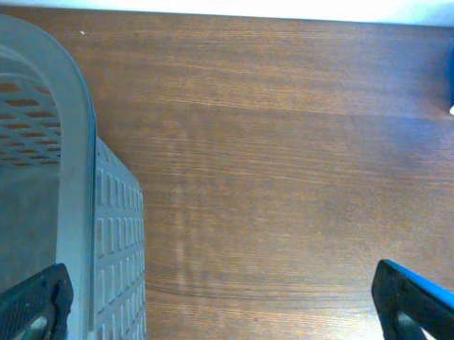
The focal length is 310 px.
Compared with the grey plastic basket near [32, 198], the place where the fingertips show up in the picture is lower.
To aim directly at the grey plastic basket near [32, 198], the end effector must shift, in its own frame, down.
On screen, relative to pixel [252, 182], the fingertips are lower.
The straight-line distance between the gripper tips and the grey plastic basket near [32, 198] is 42.9 centimeters.
